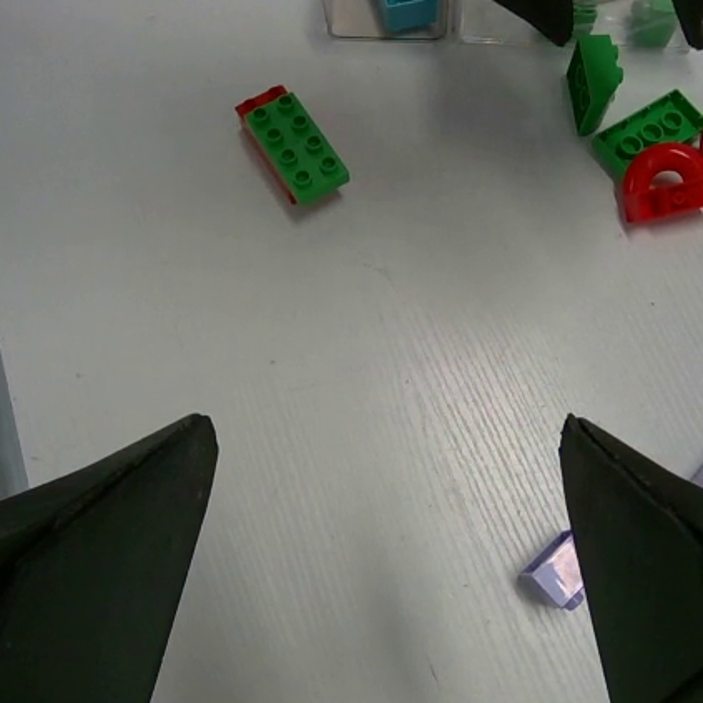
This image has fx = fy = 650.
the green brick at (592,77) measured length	5.4 centimeters
